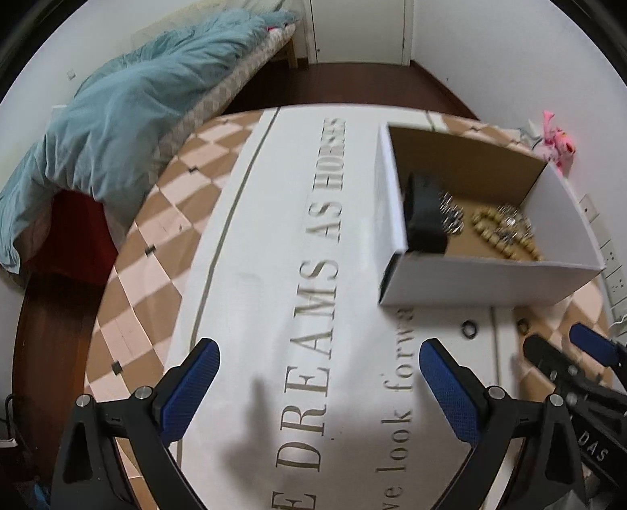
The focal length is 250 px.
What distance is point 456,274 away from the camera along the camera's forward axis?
11.3 centimetres

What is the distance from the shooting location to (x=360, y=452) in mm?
115

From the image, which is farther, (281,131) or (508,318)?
(281,131)

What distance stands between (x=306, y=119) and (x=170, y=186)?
7.91 inches

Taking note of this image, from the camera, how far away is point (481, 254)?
6.97 inches

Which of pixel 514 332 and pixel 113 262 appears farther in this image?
pixel 113 262

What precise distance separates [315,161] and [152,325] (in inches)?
8.92

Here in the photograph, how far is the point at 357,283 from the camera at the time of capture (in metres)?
0.176

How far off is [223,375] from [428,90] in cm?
198.3

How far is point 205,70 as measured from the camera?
1.307 feet

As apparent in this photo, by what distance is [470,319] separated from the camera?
151 mm

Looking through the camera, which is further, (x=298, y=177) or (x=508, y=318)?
(x=298, y=177)

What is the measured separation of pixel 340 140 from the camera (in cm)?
27.3

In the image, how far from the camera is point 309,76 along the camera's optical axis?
1571mm

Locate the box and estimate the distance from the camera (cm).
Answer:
[490, 282], 11.9 cm

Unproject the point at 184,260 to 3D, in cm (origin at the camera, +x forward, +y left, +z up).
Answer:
(20.2, 11.6, -0.4)

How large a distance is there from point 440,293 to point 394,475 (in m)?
0.123

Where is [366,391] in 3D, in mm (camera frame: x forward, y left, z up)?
(137, -33, -85)

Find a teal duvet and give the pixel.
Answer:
(126, 114)
